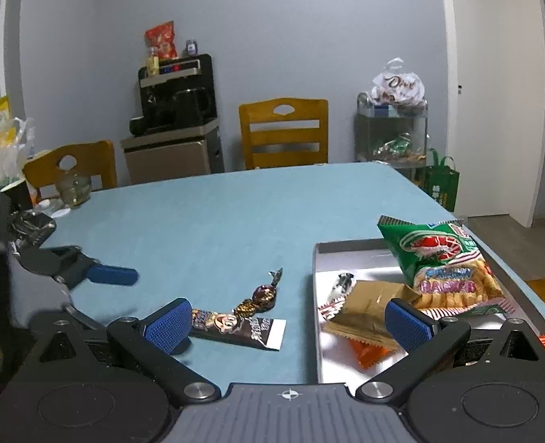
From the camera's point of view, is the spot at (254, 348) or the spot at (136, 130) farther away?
the spot at (136, 130)
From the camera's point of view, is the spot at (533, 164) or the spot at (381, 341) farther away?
the spot at (533, 164)
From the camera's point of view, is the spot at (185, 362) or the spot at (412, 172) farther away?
the spot at (412, 172)
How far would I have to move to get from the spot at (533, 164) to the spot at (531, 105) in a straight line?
about 0.45 m
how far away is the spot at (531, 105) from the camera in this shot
about 1.45 m
